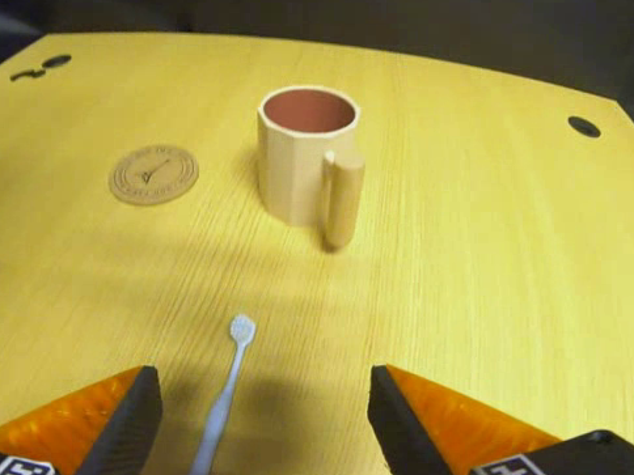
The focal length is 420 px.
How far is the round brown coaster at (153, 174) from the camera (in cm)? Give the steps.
Actual size ≈ 9.2 cm
Opposite edges: (110, 189), (196, 161)
Size in the image = √((196 - 110)² + (189 - 161)²) = 90 px
Distance from the camera = focal length × actual size / size in the image = 420 × 9.2 / 90 = 42.9 cm
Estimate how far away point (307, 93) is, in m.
0.340
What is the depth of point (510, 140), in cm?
42.6
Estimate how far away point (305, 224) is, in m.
0.344
